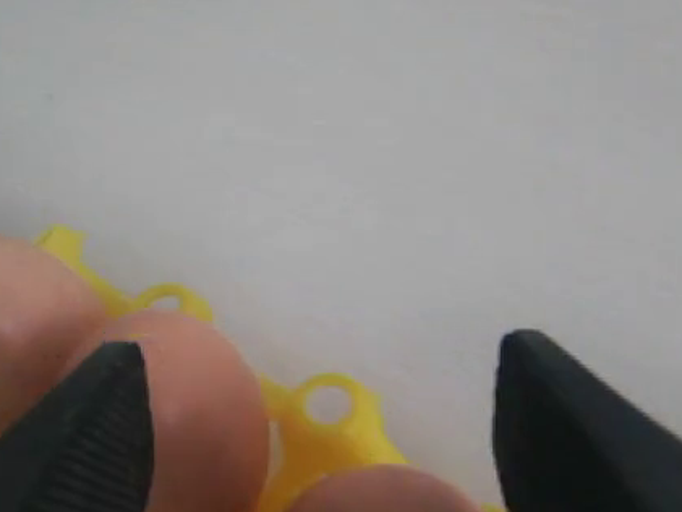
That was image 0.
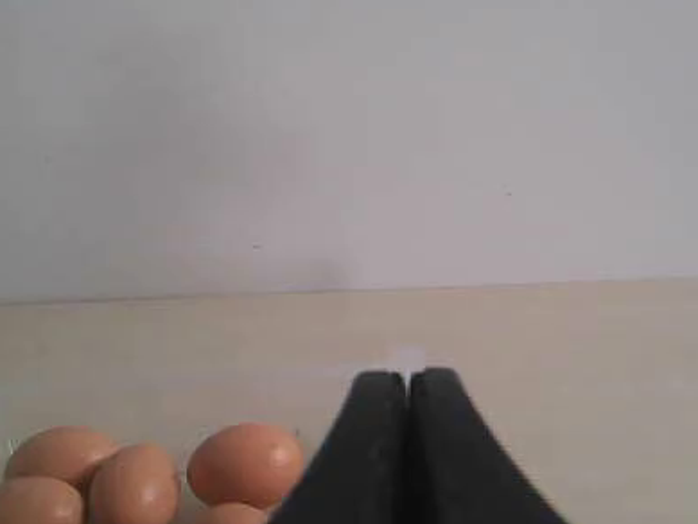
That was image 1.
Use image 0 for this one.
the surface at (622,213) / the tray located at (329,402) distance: 0.10 m
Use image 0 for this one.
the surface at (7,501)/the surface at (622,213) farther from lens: The surface at (622,213)
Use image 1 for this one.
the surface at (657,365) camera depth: 0.60 m
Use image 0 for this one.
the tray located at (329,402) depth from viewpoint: 0.22 m
